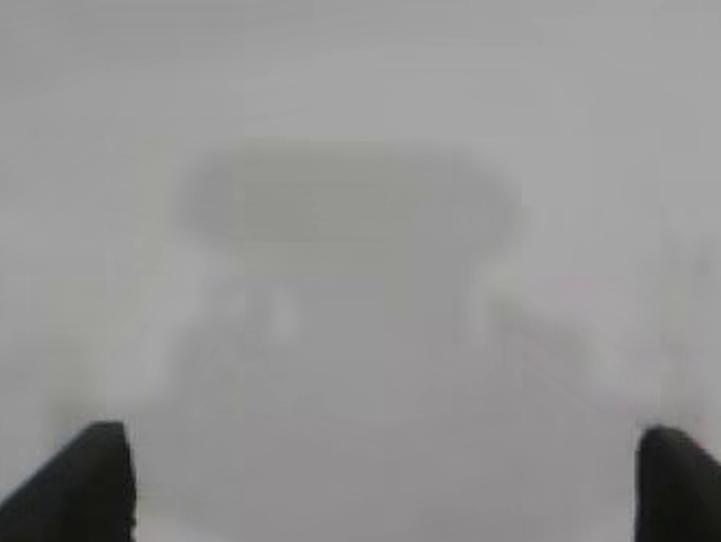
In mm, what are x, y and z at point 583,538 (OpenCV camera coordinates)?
(57, 69, 289)

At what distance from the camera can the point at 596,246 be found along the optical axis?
289 mm

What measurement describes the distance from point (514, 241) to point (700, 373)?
2.33 inches

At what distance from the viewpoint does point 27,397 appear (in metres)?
0.287

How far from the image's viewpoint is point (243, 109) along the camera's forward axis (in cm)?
28.9

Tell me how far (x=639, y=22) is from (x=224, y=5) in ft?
0.362

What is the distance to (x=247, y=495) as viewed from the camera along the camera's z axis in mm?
288

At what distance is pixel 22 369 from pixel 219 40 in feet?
0.323

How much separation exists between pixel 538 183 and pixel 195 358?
100mm

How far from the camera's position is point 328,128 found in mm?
290

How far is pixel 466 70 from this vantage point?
291 mm

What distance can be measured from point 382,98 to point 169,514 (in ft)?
0.394

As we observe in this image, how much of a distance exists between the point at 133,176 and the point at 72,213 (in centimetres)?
1.8

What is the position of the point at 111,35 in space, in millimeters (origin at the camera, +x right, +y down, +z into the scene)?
(-65, -61, 289)

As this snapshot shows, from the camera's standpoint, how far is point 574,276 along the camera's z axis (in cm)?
28.9

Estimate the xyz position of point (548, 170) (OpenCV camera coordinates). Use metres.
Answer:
(0.050, -0.027, 0.290)

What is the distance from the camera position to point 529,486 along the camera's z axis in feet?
0.947

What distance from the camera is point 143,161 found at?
0.288m
